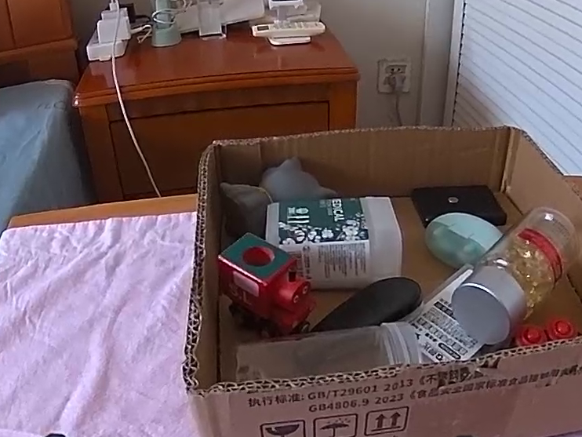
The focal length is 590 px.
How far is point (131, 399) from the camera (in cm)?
34.2
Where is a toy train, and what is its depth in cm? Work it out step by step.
Location: (266, 286)
Endpoints: (230, 245), (305, 324)
Size in pixels = √((305 − 230)² + (324 − 245)²) = 109 px
Actual size ≈ 6.1 cm
Depth = focal length × actual size ÷ size in pixels = 590 × 6.1 ÷ 109 = 33.0 cm
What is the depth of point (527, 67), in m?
0.948
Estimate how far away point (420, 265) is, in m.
0.396
